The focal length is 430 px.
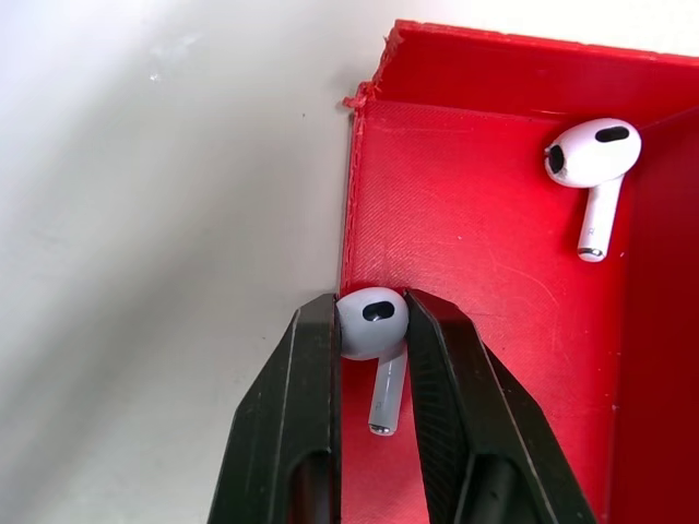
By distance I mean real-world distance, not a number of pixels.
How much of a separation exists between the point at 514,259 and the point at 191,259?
0.079 metres

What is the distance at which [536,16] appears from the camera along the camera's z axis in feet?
0.352

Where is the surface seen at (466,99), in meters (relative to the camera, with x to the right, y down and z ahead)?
(0.029, -0.038, 0.100)

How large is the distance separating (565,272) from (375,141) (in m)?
0.059

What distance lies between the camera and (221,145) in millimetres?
103

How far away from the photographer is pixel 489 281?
10.8 cm

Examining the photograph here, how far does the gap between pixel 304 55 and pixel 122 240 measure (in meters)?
0.062

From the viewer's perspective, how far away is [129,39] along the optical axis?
10.2 centimetres

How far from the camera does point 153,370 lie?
0.330 feet

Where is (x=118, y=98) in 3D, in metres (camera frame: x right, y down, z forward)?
(-0.054, -0.039, 0.102)

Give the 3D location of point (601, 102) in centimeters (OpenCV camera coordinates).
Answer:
(5.8, -3.6, 9.7)

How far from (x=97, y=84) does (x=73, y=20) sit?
0.016 meters

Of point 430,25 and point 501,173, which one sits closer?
point 430,25

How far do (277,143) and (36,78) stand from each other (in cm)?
5.8

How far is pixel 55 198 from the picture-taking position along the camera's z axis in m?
0.100

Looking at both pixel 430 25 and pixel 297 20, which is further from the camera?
pixel 297 20

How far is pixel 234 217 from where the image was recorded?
103 mm

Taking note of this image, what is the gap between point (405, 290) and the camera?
95 mm

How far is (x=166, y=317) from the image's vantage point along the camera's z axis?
101 mm

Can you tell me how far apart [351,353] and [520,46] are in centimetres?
6.6

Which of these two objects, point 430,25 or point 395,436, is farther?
point 395,436
